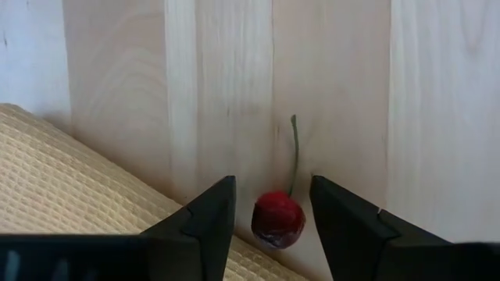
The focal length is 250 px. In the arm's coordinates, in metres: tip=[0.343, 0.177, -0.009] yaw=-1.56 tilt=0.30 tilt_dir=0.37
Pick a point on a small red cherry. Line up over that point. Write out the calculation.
Small red cherry: pixel (279, 220)
Going straight down, the gripper lands at: (275, 186)
Gap right in the picture ≈ 0.002 m
Gap up in the picture ≈ -0.010 m
Picture right, in the arm's axes = (cos(yaw), sin(yaw)) = (cos(-1.56), sin(-1.56)) = (0.011, -1.000)
Picture up, in the arm's axes = (-sin(yaw), cos(yaw)) = (1.000, 0.011)
Move = gap right * picture right + gap up * picture up = 0.002 * (0.011, -1.000) + (-0.010) * (1.000, 0.011) = (-0.010, -0.002) m
Target = tip + move = (0.343, 0.177) + (-0.010, -0.002) = (0.333, 0.175) m
Length of the move = sqrt((-0.010)^2 + (-0.002)^2) = 0.010 m
Lined up already (within 0.02 m)? 0.010 < 0.02, so yes
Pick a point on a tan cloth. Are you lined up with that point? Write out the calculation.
Tan cloth: pixel (78, 194)
Going straight down, the gripper lands at: (275, 186)
Gap right in the picture ≈ -0.078 m
Gap up in the picture ≈ -0.001 m
Picture right, in the arm's axes = (cos(yaw), sin(yaw)) = (cos(-1.56), sin(-1.56)) = (0.011, -1.000)
Picture up, in the arm's axes = (-sin(yaw), cos(yaw)) = (1.000, 0.011)
Move = gap right * picture right + gap up * picture up = -0.078 * (0.011, -1.000) + (-0.001) * (1.000, 0.011) = (-0.002, 0.078) m
Target = tip + move = (0.343, 0.177) + (-0.002, 0.078) = (0.341, 0.255) m
Length of the move = sqrt((-0.002)^2 + 0.078^2) = 0.078 m
Lined up (within 0.02 m)? 0.078 >= 0.02, so no
